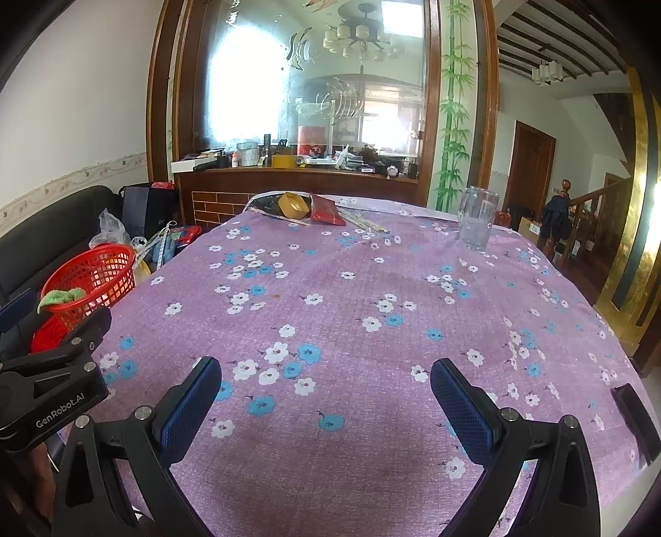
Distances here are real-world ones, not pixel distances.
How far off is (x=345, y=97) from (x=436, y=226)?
0.727 m

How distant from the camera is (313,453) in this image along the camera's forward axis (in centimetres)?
15.7

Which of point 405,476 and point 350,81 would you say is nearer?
point 405,476

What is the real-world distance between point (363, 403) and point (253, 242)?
0.378 metres

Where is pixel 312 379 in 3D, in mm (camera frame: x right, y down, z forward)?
(-12, 87, 222)

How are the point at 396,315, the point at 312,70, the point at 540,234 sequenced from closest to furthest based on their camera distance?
the point at 396,315 → the point at 312,70 → the point at 540,234

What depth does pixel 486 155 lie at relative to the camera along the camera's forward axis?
0.756 m

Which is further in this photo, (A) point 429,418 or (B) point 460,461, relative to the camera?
(A) point 429,418

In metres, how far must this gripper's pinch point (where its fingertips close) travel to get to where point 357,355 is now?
0.129

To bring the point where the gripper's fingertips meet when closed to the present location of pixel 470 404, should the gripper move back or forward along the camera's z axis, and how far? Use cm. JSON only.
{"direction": "back", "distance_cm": 5.9}

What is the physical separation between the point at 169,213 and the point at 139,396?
1262 millimetres

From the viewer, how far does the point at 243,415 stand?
0.594 ft

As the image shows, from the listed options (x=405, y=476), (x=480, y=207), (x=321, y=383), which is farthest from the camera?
(x=480, y=207)

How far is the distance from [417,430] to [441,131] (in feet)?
3.720

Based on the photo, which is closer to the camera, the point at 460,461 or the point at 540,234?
the point at 460,461

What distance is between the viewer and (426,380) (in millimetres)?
222

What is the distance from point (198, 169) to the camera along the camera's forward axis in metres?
0.988

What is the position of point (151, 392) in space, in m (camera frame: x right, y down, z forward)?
(-0.163, 0.100, 0.180)

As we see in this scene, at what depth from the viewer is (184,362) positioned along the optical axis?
0.726ft

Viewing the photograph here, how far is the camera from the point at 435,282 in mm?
387

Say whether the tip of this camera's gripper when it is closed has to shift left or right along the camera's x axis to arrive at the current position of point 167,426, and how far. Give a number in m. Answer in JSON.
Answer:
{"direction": "left", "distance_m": 0.049}

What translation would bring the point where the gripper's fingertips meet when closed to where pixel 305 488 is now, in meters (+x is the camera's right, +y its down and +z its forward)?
(-0.015, 0.100, 0.001)

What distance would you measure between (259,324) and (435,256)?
14.70 inches

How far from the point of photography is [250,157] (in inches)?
39.80

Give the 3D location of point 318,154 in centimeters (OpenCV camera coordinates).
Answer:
(-3.4, -58.4, 102.7)

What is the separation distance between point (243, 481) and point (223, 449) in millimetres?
32

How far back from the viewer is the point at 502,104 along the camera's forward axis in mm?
2575
